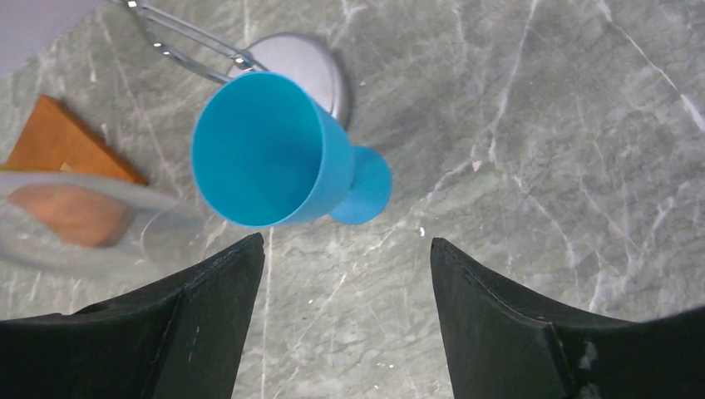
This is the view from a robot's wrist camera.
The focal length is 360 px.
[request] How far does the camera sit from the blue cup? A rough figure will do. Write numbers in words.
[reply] twenty-six centimetres
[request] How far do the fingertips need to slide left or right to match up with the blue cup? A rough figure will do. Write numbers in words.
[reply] five centimetres to the left
